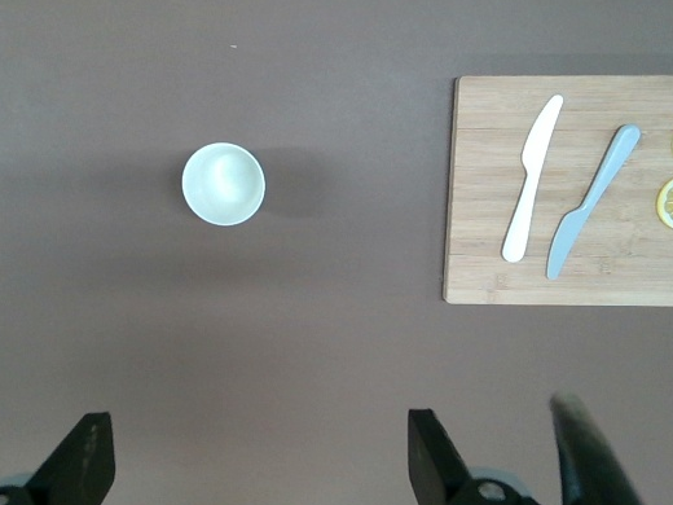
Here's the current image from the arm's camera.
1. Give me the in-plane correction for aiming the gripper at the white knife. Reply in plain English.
The end effector points straight at the white knife after shifting 25.8 centimetres to the right and 7.7 centimetres up.
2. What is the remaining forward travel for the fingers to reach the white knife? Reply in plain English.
Ignoring sideways offset, the white knife is ahead of the fingertips along the tool axis by 35.6 centimetres.
